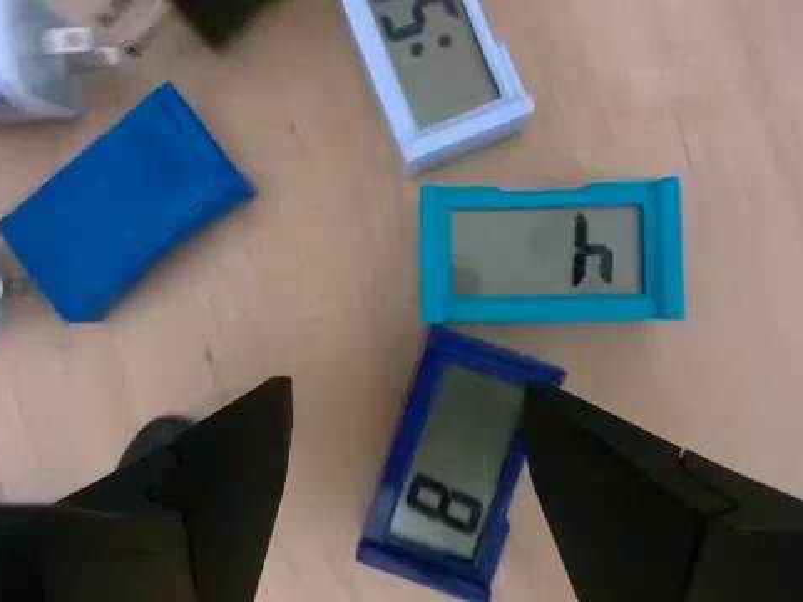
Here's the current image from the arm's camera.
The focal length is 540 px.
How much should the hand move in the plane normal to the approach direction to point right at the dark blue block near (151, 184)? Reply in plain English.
Move the gripper 6.5 cm to the left and 3.7 cm up.

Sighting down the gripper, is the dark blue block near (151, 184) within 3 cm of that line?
nope

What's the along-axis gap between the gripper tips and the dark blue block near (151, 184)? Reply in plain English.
Approximately 5.0 cm.

